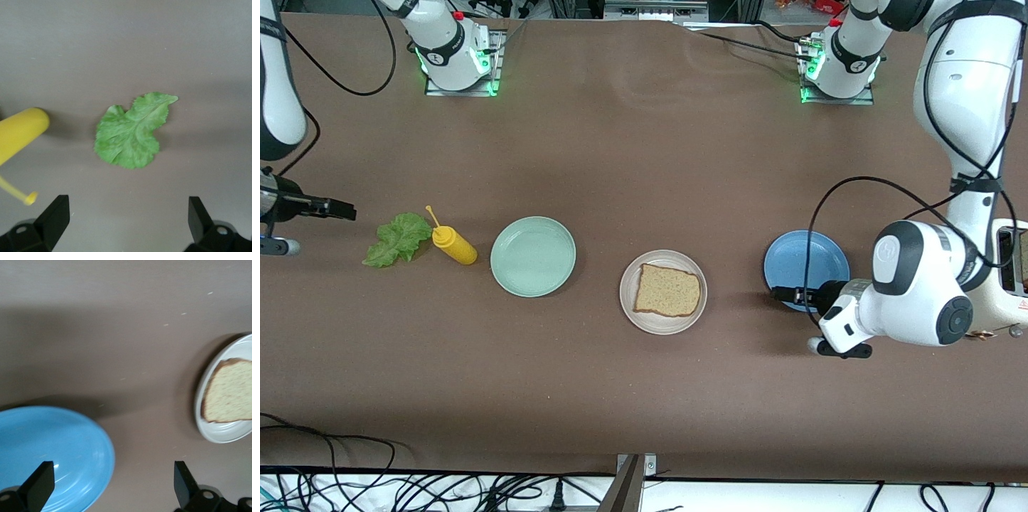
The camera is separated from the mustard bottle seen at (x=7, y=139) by 247 millimetres.
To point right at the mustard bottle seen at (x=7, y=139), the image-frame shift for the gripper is up.
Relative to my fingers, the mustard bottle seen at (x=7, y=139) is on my left.
